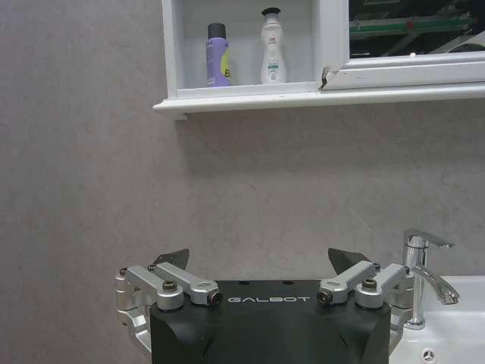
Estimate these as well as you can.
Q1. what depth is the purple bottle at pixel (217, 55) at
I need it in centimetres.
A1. It's 55 centimetres away.

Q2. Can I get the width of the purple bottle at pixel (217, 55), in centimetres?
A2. 4 centimetres wide.

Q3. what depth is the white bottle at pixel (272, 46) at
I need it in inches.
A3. Somewhere near 22 inches.

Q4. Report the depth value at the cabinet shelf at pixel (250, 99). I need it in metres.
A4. 0.52 metres or so.

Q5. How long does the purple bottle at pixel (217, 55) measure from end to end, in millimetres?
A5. About 120 millimetres, I think.

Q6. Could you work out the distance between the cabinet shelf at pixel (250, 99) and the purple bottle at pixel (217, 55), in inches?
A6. My estimate is 5 inches.

